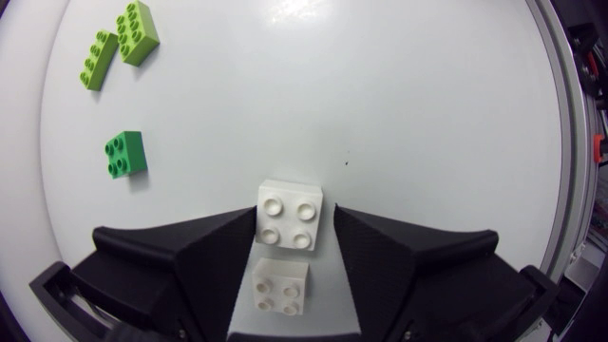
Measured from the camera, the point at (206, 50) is 5.0 inches away.
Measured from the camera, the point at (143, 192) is 5.7 inches away.
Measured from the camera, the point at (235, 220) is 3.0 inches away.
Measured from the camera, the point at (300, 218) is 4.0 inches away.
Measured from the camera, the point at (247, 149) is 4.9 inches away.
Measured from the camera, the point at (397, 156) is 4.4 inches away.
